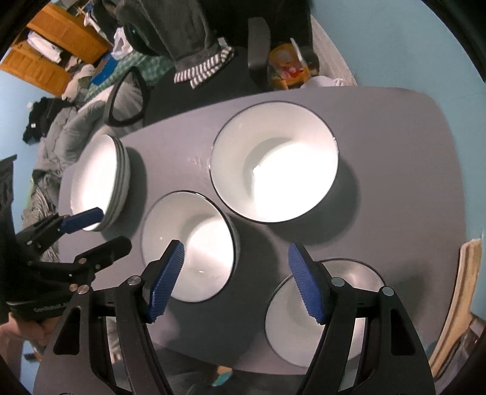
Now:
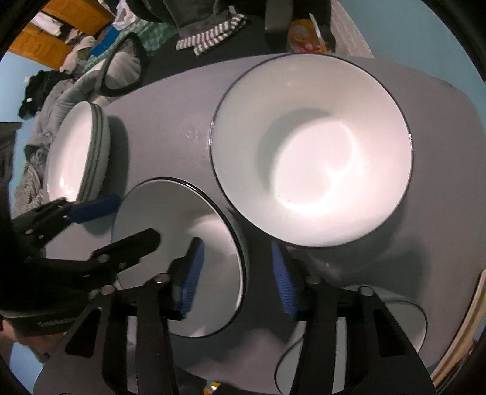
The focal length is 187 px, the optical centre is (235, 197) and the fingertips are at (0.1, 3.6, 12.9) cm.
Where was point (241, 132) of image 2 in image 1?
[230, 158]
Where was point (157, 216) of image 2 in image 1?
[175, 221]
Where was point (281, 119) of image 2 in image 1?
[258, 146]
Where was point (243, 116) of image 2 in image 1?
[231, 148]
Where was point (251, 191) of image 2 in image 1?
[239, 197]
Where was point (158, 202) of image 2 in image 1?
[175, 210]
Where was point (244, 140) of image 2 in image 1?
[233, 164]
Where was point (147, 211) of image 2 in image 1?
[168, 218]
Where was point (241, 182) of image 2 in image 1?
[234, 193]
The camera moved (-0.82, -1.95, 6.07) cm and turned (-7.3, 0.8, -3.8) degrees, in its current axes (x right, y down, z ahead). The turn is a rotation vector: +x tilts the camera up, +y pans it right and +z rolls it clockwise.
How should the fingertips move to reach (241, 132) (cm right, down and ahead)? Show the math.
Match in image 1: (230, 158)
Lens distortion: too large to triangulate
Depth by eye ~ 11.3 cm
Right of the camera ~ 0.4 cm
Down from the camera ~ -4.1 cm
Offset = (right, down, depth) - fingertips = (0.4, -4.1, 11.3) - (0.1, 3.6, 12.9) = (0.3, -7.7, -1.6) cm
Would the fingertips close on that exact spot? no
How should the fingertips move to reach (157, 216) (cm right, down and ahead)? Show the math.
Match in image 1: (175, 221)
Lens distortion: small
With the camera's turn undone = (175, 221) rotated by (7.3, -0.8, 3.8) degrees = (172, 193)
Shift in y = 193 - 216 = -23 px
Pixels from centre = 193 - 197 = -4 px
Depth = (focal length * move down - pixels from centre * move ahead) / shift = (187 * (-1.95) - (-4) * 6.07) / (-23) = (-364.65 - (-24.28)) / (-23) = -340.37 / (-23) = 14.8 cm
Right of the camera ~ -6.6 cm
Down from the camera ~ 1.6 cm
Offset = (right, down, depth) - fingertips = (-6.6, 1.6, 14.8) - (0.1, 3.6, 12.9) = (-6.7, -2.0, 1.9) cm
Would the fingertips close on that exact spot? no
